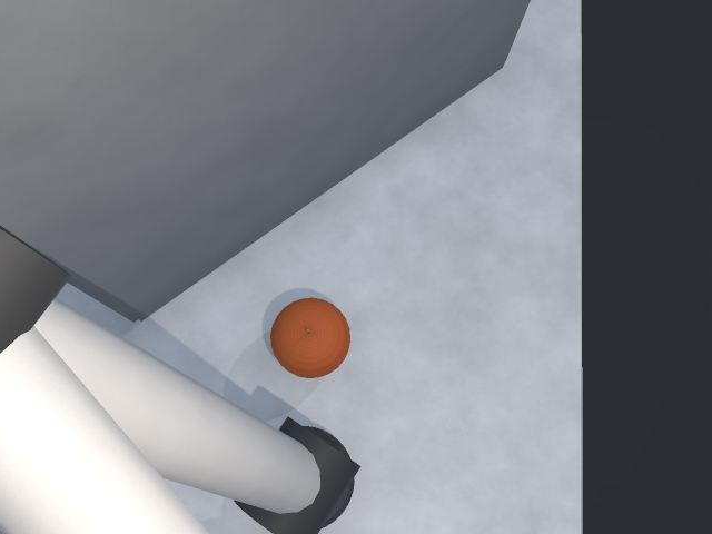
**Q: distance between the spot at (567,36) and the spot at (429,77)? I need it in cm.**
Estimated: 21.2 centimeters.

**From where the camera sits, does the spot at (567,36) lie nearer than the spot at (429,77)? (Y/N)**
N

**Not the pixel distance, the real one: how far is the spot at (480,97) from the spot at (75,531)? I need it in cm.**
About 63.3 centimeters, straight-line.

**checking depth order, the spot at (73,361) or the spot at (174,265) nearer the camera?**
I'd say the spot at (73,361).

